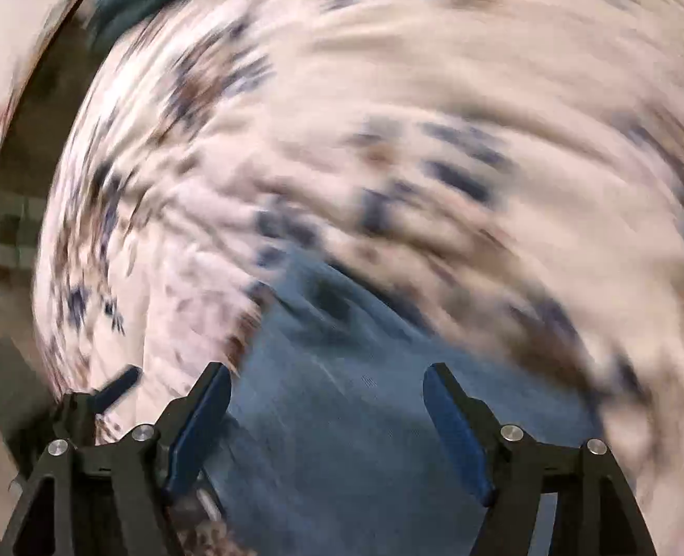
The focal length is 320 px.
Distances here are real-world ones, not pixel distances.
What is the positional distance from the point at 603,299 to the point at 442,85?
0.19 meters

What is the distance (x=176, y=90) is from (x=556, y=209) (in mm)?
445

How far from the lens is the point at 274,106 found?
0.854ft

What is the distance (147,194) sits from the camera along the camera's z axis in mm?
328

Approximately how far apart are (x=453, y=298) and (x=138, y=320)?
33.6 centimetres

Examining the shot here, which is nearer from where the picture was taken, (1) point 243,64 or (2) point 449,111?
(2) point 449,111

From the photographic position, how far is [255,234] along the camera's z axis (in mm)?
256

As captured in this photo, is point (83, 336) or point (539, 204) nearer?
point (539, 204)

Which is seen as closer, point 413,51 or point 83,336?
point 413,51

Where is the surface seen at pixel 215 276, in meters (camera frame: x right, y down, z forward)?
(-0.113, -0.001, 0.273)

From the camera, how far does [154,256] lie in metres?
0.31

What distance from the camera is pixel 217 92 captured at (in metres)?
0.30

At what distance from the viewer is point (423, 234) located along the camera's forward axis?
20.0 centimetres

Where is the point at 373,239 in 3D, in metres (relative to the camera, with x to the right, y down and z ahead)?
(0.021, -0.026, 0.214)

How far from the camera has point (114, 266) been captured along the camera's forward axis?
35.0 centimetres

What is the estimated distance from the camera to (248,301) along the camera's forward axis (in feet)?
0.84

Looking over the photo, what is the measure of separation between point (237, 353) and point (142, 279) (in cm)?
16.8
